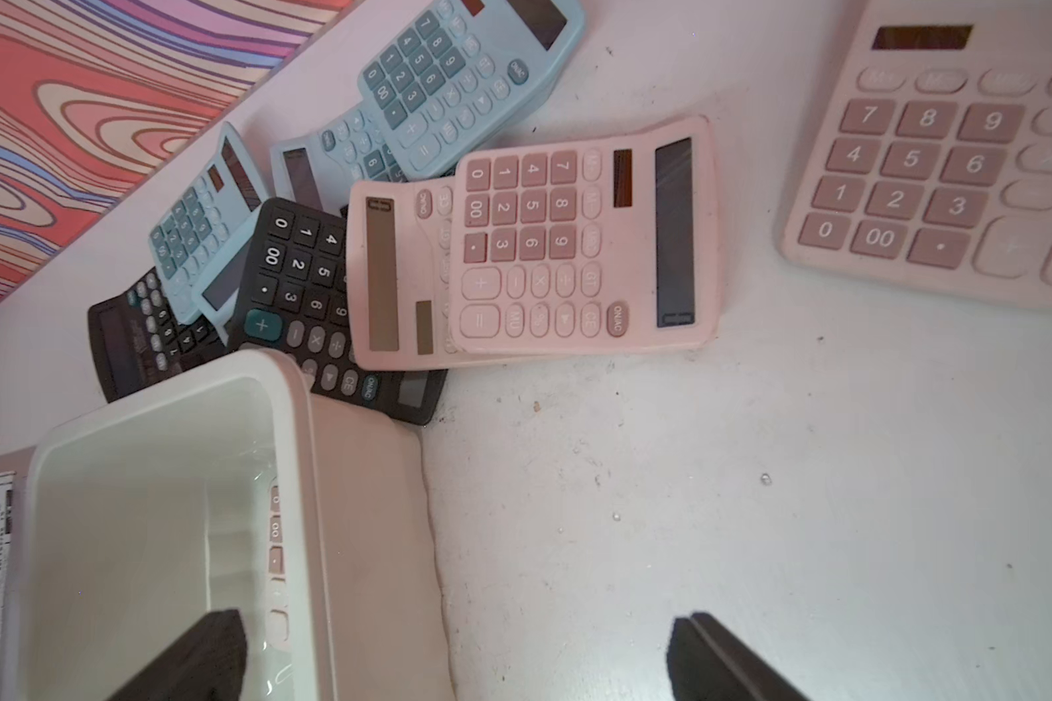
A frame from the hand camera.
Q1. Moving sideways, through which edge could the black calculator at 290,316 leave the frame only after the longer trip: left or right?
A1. Right

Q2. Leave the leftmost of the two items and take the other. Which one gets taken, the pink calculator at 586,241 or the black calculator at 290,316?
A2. The pink calculator

